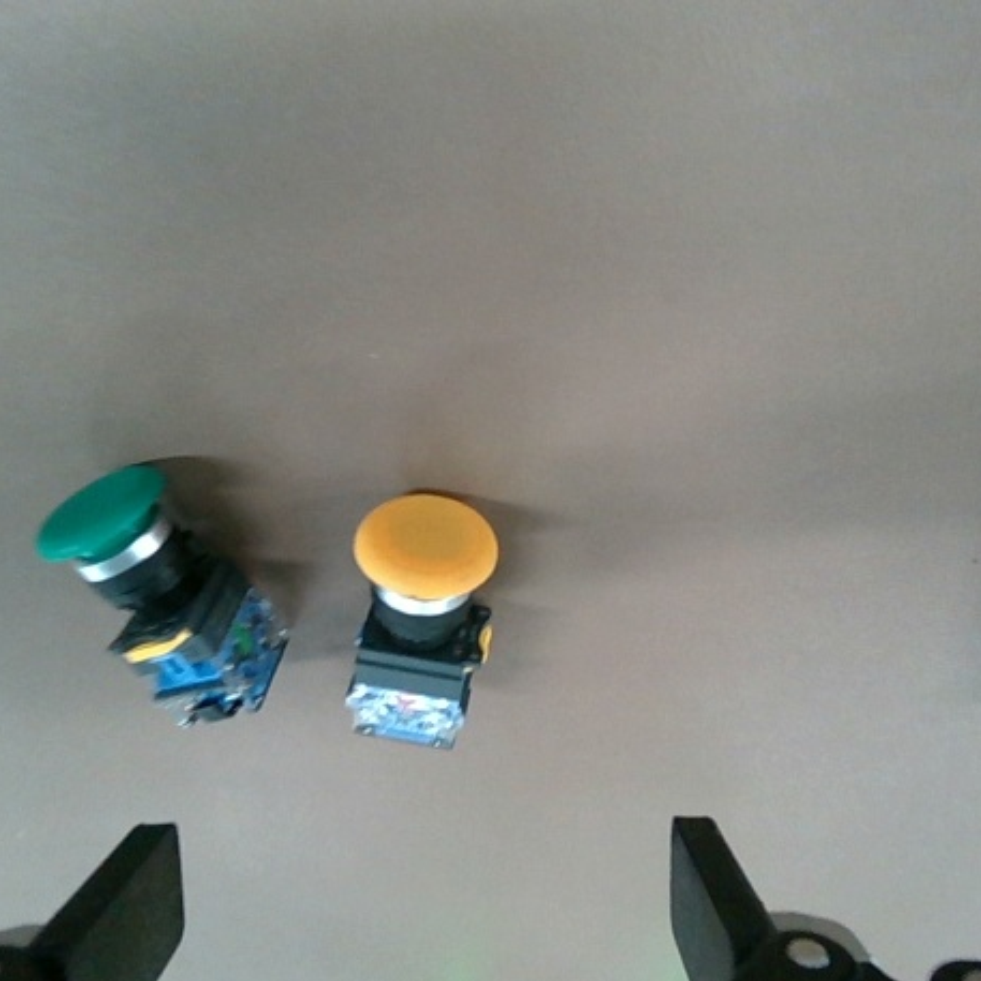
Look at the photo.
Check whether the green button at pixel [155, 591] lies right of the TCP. no
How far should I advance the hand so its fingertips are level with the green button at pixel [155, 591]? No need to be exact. 8cm
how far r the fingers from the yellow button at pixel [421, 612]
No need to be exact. 8cm
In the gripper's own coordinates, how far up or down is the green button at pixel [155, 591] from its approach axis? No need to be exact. 4cm up
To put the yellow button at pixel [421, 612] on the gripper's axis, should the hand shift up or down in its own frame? up
